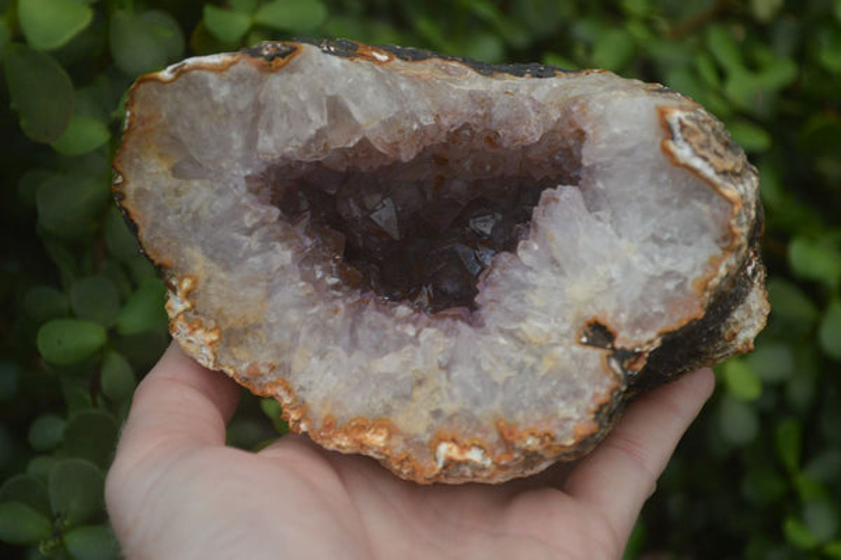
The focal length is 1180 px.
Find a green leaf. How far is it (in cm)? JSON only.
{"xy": [145, 41], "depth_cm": 30.8}
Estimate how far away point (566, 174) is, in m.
0.298
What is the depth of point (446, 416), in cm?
27.9
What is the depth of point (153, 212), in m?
0.292
